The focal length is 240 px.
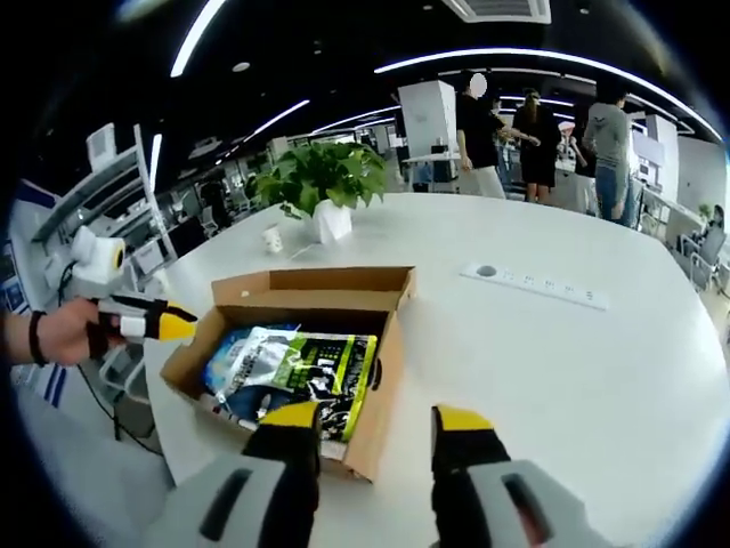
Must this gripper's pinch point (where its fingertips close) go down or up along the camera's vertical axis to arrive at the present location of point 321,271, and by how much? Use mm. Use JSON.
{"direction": "up", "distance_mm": 96}

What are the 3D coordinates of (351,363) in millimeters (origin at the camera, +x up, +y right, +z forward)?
(-67, -22, 222)

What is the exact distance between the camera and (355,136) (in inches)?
212.34

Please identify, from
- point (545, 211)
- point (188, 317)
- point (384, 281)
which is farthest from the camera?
point (545, 211)

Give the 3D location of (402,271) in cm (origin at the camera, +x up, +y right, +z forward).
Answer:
(3.6, 4.2, 37.8)

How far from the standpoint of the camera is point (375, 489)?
0.17 meters

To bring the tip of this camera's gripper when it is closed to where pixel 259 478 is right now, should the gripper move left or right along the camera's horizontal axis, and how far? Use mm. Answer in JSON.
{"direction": "left", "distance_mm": 44}

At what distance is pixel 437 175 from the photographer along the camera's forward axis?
13.335 feet

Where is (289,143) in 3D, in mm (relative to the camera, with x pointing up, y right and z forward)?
(3972, -2278, 5146)

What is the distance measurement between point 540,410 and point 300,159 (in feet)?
2.05

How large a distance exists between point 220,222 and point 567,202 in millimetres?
5875

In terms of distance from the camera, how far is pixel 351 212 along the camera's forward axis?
0.93m

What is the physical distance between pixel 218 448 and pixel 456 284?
448 mm

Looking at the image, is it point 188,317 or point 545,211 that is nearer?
point 188,317

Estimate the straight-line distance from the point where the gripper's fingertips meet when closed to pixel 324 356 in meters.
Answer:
0.12

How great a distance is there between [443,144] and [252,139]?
185.46 inches

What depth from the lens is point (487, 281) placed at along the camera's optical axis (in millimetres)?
397

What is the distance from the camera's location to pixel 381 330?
249 mm

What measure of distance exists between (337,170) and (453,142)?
17.153ft

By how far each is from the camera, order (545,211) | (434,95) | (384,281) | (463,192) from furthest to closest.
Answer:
(434,95), (463,192), (545,211), (384,281)

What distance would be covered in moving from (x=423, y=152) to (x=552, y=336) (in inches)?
221.88

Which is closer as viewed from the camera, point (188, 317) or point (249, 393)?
point (249, 393)

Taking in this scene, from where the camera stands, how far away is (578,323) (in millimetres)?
266

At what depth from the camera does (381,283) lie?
0.39 metres

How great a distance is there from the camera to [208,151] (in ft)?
13.15

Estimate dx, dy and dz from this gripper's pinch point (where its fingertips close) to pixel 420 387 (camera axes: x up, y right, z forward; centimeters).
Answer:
(-5.2, 4.0, 13.0)

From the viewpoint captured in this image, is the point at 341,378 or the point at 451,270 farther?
the point at 451,270
